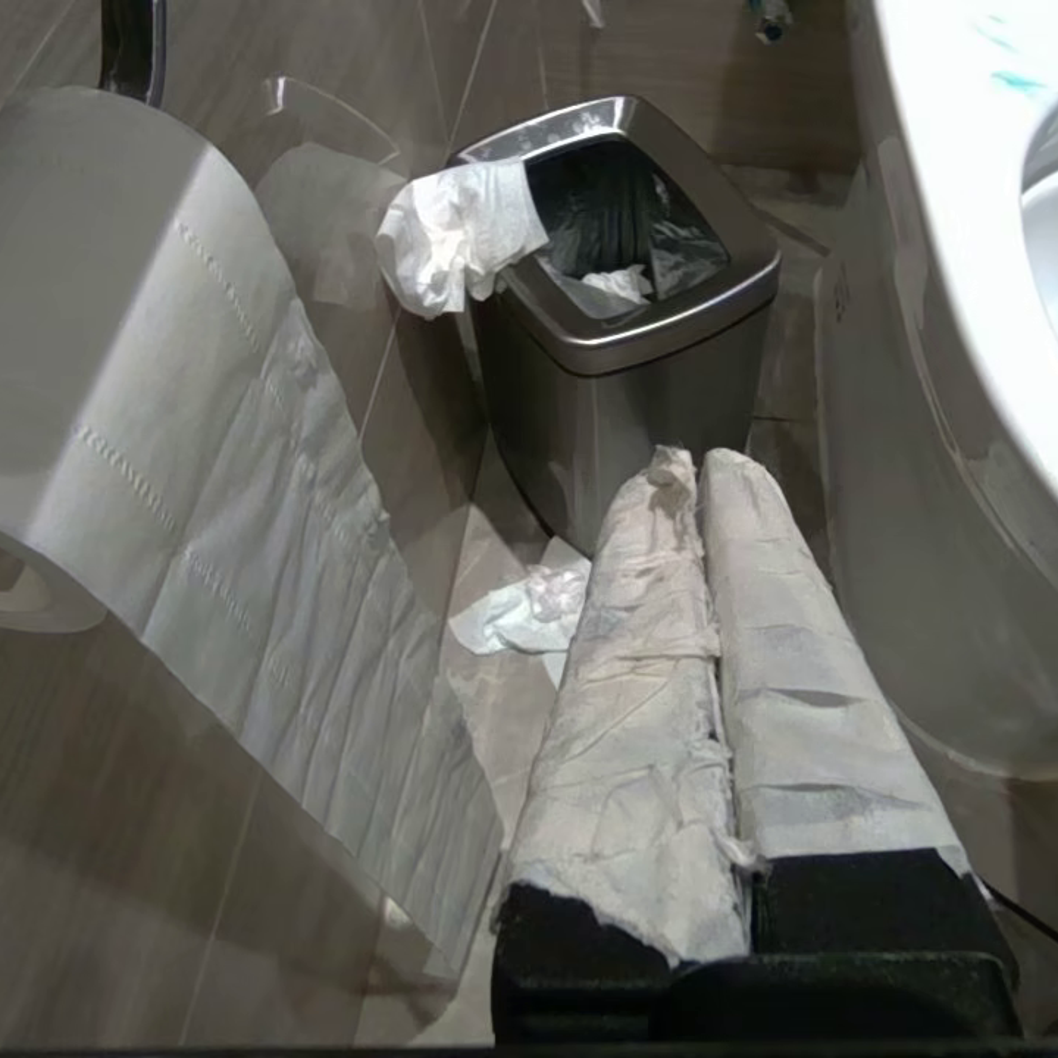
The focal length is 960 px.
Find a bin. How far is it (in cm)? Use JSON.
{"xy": [617, 376], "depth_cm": 60.1}
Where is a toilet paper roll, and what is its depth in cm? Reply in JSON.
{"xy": [68, 394], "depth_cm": 17.3}
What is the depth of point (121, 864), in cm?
35.8
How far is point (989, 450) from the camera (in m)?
0.41
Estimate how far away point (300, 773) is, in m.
0.29
